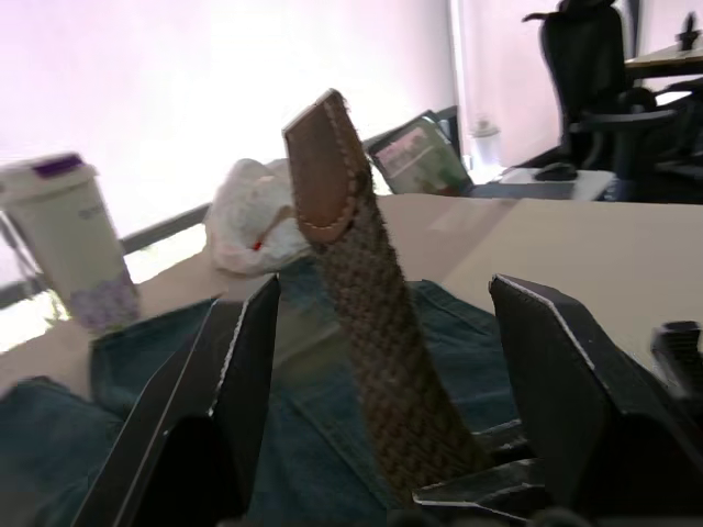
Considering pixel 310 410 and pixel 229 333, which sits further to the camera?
pixel 310 410

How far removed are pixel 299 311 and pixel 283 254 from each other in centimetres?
12.8

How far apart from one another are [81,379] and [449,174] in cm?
91.0

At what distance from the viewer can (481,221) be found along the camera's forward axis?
548 millimetres

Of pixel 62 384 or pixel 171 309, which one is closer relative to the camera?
pixel 62 384

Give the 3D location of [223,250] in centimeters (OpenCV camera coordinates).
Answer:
(-15.6, -1.3, 52.1)

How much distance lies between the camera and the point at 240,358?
69mm

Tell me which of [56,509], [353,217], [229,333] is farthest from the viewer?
[56,509]

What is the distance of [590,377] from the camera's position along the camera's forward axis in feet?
0.204

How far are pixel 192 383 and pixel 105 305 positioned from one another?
0.424m

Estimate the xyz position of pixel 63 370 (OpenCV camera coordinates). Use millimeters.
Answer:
(-269, 102, 394)

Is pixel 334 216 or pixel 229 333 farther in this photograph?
pixel 334 216

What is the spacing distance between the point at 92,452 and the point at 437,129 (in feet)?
3.247

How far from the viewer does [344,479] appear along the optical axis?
0.782 ft

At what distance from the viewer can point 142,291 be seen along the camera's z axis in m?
0.525

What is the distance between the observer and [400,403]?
110 millimetres

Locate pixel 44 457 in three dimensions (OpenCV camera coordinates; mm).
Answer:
(-211, 135, 290)

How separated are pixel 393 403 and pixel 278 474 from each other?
0.546 feet

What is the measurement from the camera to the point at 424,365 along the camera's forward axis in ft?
0.357

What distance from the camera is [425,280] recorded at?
16.17 inches

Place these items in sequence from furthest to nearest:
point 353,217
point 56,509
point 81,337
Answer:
point 81,337 > point 56,509 > point 353,217

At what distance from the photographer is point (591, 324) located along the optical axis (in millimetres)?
71

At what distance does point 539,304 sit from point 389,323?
4.2cm
